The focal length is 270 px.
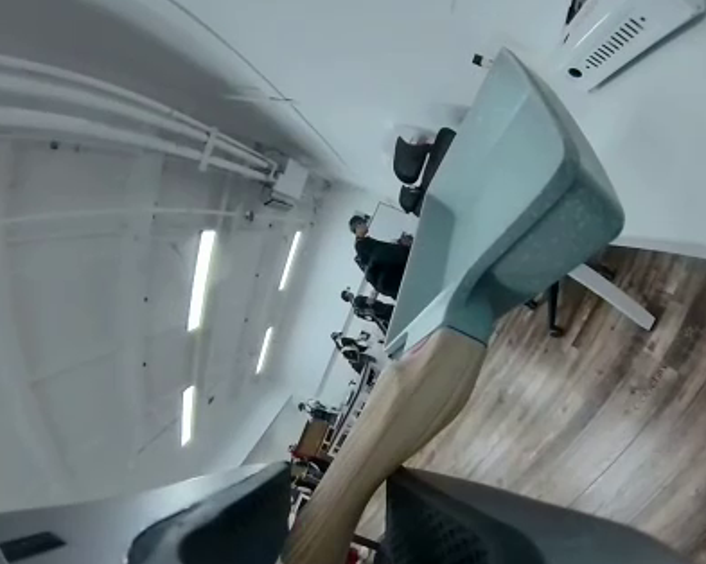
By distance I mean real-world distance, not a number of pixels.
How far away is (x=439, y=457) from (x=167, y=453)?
4.945 meters

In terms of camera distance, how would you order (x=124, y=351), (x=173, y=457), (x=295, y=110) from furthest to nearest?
(x=173, y=457)
(x=124, y=351)
(x=295, y=110)

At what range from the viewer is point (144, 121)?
1546 mm

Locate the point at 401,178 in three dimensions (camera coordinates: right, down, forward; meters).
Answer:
(0.317, -0.685, 1.769)

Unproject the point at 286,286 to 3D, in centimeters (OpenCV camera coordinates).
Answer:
(-136.9, 7.1, 550.2)

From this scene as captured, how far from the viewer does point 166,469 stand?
3.741 metres

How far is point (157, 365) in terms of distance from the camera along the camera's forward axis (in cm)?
340.8

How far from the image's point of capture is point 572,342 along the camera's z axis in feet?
3.784

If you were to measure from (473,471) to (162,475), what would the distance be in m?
5.604

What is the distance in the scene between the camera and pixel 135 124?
1.770 m

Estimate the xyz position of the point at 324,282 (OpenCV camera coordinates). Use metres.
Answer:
(-0.564, 0.010, 5.335)

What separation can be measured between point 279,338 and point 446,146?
4.740 m

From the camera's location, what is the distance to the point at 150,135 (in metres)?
1.833

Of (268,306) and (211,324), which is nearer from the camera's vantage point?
(211,324)

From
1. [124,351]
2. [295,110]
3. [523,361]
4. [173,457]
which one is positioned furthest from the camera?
[173,457]

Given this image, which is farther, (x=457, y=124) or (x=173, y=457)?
(x=173, y=457)

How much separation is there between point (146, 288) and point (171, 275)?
0.426 m

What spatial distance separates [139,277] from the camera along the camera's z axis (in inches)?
114.53

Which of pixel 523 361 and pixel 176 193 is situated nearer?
pixel 523 361

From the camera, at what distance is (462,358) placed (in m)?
0.086

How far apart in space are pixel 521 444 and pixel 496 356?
82.1cm

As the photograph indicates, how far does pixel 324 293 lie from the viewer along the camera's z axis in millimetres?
5287

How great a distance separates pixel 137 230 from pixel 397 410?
3772mm
